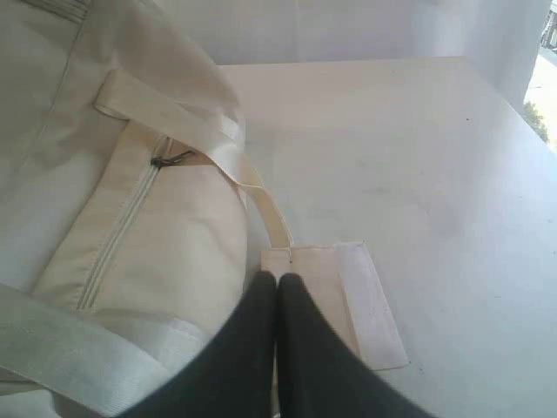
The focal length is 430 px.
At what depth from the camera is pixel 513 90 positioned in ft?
2.50

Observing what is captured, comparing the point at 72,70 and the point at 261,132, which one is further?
the point at 261,132

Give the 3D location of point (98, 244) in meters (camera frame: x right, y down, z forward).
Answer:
(-0.104, 0.031, 0.250)

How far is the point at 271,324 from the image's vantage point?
0.293 ft

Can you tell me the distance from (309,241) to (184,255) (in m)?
0.13

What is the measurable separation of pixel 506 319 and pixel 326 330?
0.25 meters

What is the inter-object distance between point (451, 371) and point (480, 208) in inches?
6.70

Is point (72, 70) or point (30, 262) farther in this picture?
point (72, 70)

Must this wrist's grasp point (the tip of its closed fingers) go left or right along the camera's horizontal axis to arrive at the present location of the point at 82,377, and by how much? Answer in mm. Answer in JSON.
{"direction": "left", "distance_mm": 77}

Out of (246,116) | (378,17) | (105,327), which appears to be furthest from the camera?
(378,17)

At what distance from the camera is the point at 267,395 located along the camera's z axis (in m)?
0.07

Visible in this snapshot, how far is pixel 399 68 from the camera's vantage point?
661 mm

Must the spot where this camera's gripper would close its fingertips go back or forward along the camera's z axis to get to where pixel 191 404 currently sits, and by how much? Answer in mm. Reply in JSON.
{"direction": "back", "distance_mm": 60}

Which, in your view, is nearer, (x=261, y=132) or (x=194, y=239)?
(x=194, y=239)

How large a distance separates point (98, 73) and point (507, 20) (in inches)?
25.49

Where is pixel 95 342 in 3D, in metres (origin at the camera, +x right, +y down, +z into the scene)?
(-0.079, 0.066, 0.187)

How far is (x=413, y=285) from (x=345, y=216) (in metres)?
0.09

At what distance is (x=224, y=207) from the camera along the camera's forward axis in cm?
30.3

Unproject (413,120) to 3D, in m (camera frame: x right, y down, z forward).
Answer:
(0.165, -0.085, 0.521)

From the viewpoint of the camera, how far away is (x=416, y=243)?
0.35 metres

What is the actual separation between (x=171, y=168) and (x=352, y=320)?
16.6 cm

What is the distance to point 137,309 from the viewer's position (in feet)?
0.73

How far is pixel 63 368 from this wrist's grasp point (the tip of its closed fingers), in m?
0.11

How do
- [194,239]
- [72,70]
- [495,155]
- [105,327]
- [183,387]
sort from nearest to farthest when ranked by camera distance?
[183,387] → [105,327] → [194,239] → [72,70] → [495,155]

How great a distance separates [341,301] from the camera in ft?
0.99

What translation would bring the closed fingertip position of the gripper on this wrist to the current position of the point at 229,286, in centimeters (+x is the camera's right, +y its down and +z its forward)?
(-3.0, 2.8, 15.0)

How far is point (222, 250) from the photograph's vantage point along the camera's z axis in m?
0.28
